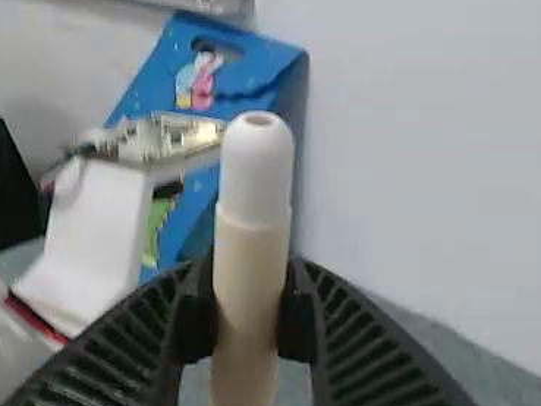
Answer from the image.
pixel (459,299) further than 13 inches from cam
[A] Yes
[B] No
A

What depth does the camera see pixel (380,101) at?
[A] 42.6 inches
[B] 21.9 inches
B

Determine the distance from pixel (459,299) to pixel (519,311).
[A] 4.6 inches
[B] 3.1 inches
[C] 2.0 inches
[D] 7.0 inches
C

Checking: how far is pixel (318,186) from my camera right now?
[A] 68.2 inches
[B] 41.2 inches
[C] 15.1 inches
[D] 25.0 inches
D

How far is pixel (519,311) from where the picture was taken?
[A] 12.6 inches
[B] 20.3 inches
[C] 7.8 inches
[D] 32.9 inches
B

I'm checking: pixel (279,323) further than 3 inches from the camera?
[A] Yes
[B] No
A

